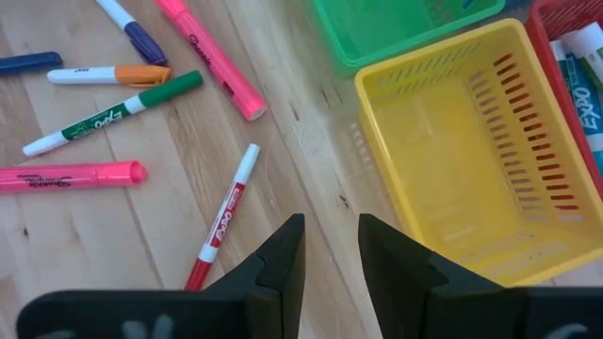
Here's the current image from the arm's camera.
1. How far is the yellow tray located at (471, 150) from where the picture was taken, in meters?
0.237
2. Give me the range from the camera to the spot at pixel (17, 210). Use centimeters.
22.1
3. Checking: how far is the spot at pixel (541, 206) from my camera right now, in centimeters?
21.4
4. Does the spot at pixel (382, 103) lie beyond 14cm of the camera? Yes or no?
yes
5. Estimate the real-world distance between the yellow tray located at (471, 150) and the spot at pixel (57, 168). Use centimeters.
30.3
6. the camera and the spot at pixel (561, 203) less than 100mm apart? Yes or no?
no
